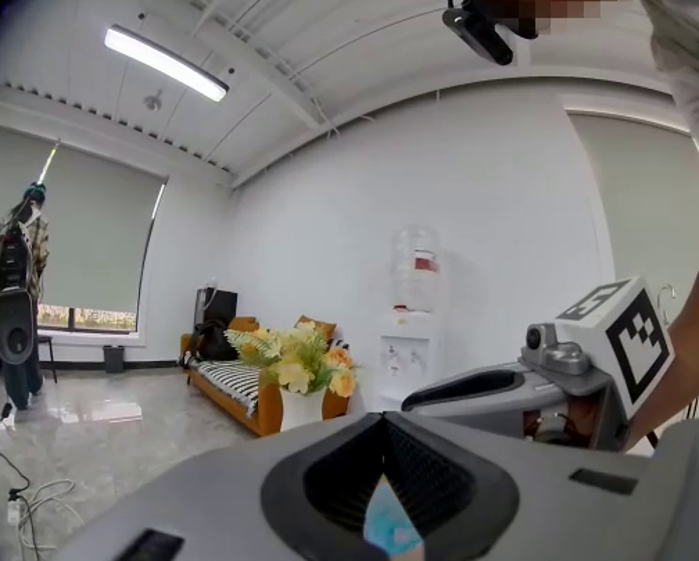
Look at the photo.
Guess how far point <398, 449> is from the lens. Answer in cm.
Roughly 7.7 cm.
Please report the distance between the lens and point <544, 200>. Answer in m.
Roughly 0.907 m.
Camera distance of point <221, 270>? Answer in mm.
Roughly 3123 mm.
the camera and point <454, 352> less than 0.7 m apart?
Nope.
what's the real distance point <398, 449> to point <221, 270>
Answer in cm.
Roughly 367.2 cm.
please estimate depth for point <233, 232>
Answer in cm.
Roughly 312.1 cm.
